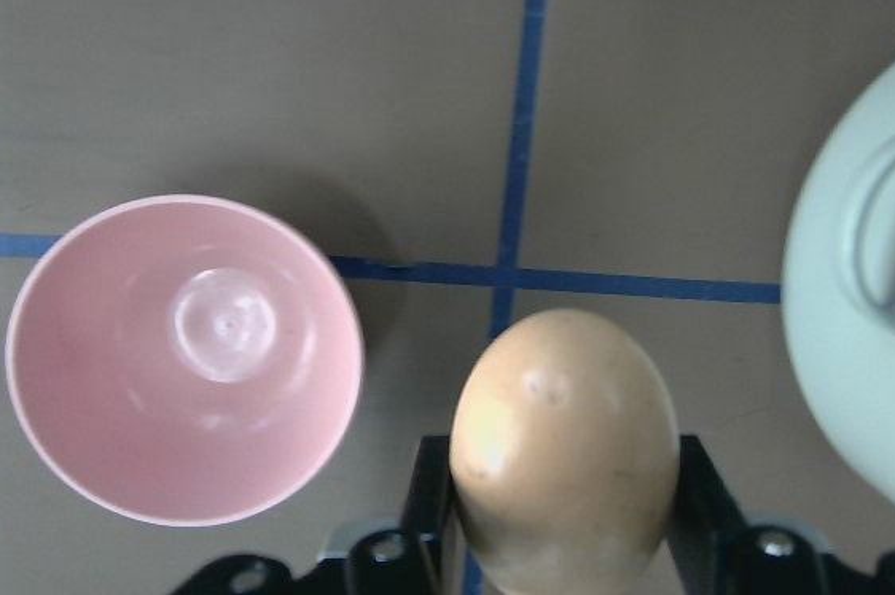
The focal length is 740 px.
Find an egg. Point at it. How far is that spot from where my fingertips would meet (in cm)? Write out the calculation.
Where the fingertips would meet: at (558, 479), depth ≈ 16.0 cm
Egg: at (566, 444), depth ≈ 12.2 cm
Ahead = object depth - fingertip depth = 12.2 - 16.0 = -3.8 cm
Right of the fingertips ≈ -0.2 cm
Down from the fingertips ≈ -2.0 cm
Distance = sqrt(ahead^2 + right^2 + down^2) = sqrt((-3.8)^2 + (-0.2)^2 + (-2.0)^2) = 4.3 cm
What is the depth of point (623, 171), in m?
0.342
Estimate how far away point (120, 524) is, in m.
0.349
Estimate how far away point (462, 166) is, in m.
0.336
